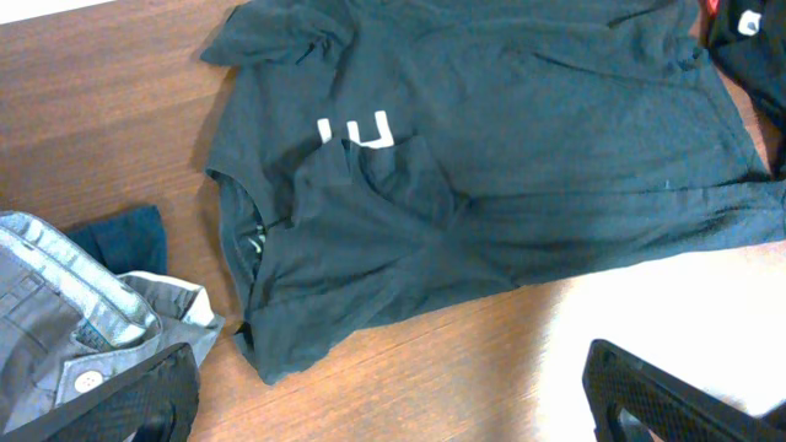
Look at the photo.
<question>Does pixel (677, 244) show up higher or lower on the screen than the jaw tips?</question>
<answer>In the photo, pixel (677, 244) appears higher than the jaw tips.</answer>
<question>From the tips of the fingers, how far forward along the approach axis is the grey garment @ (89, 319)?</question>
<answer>Still 17.3 cm.</answer>
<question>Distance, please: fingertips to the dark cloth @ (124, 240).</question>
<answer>I estimate 38.9 cm.</answer>
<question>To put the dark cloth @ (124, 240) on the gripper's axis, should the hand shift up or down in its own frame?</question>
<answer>In gripper coordinates, pointing straight at the dark cloth @ (124, 240) requires the gripper to move down.</answer>
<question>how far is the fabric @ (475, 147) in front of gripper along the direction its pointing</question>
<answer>About 39.0 cm.</answer>
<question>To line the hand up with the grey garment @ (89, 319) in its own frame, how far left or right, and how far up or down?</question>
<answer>Move the gripper 23.9 cm left and 13.3 cm down.</answer>
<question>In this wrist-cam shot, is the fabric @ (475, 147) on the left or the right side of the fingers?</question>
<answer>Right, I think.</answer>
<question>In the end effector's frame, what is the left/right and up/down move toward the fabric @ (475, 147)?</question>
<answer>The sideways and vertical offset from the gripper's axis to the fabric @ (475, 147) is 9.5 cm right and 5.7 cm down.</answer>
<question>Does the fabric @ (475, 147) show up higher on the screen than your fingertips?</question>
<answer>Yes.</answer>
